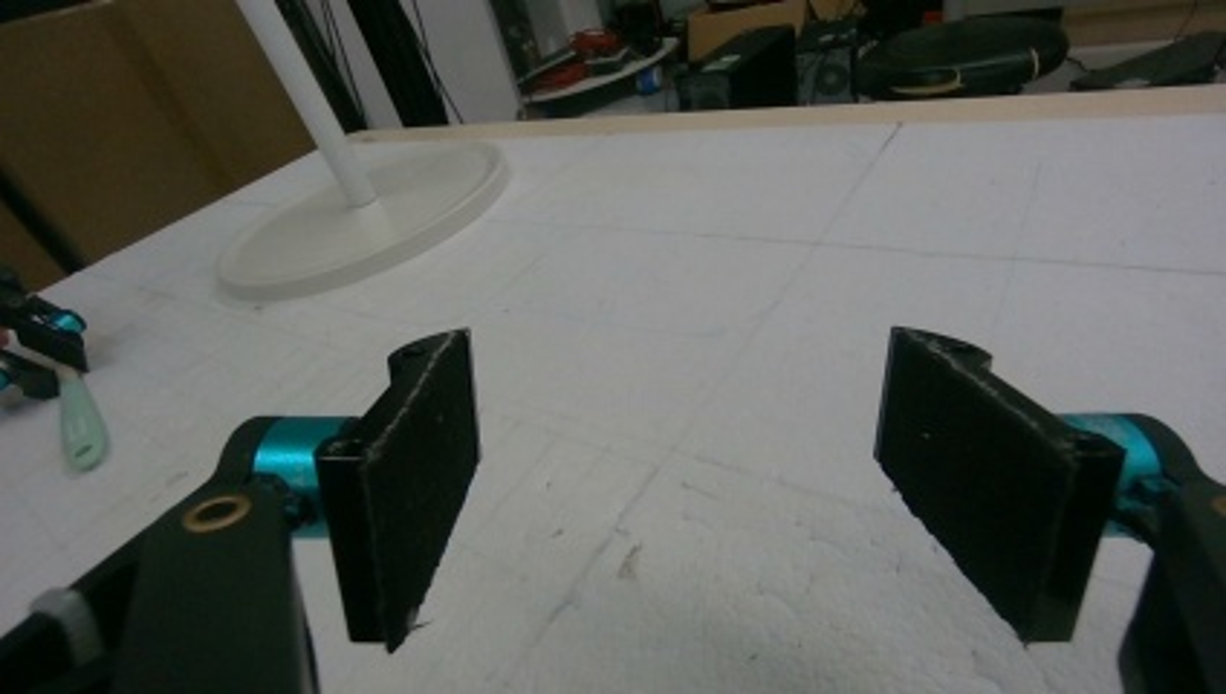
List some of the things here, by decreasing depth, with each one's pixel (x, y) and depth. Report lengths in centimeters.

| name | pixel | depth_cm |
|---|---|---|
| cardboard box | [119, 120] | 141.0 |
| white round stand | [319, 241] | 40.4 |

